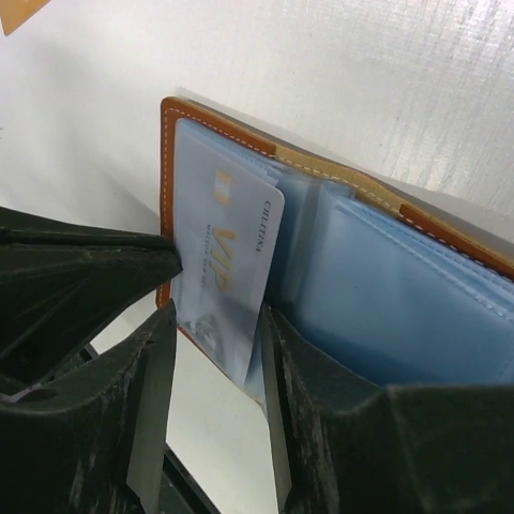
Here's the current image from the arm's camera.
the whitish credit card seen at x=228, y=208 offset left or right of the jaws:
0.4cm to the right
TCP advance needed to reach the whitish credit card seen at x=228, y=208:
2.3cm
